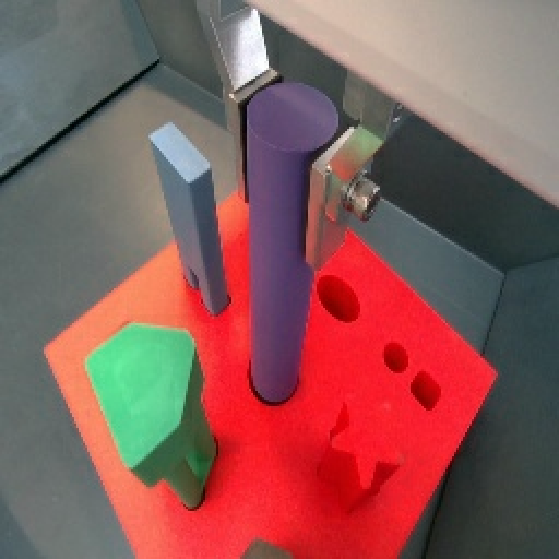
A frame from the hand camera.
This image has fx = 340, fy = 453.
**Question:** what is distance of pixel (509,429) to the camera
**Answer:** 24.0 cm

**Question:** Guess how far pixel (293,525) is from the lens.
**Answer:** 19.6 cm

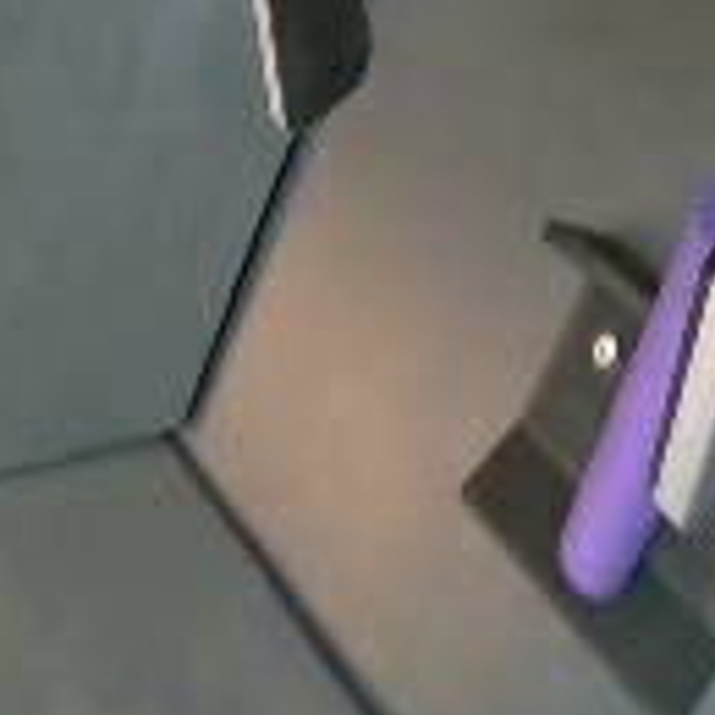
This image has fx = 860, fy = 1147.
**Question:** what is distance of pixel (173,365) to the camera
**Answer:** 50.6 cm

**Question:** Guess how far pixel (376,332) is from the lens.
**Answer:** 44.7 cm

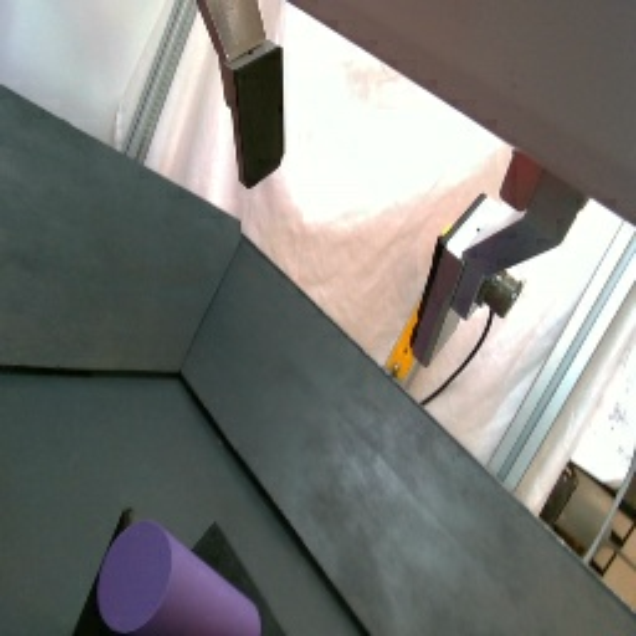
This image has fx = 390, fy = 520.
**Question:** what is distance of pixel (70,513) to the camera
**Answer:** 29.3 cm

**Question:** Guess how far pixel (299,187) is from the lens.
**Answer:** 71.3 cm

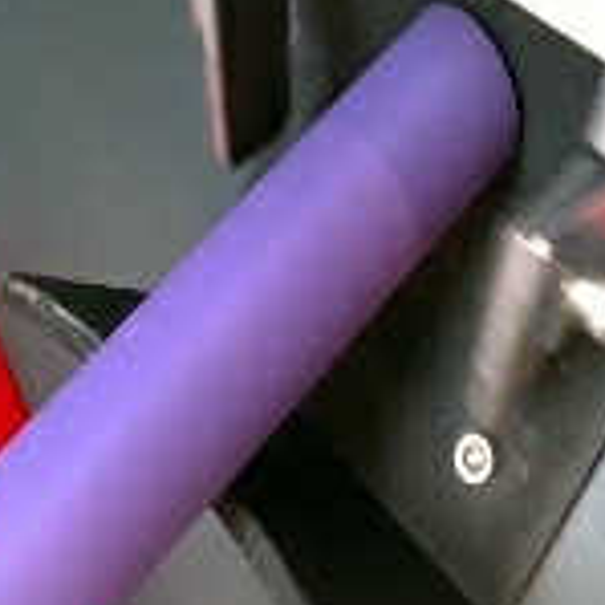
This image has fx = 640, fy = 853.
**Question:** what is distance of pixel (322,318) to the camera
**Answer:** 12.5 cm

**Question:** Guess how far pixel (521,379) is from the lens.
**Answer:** 13.1 cm

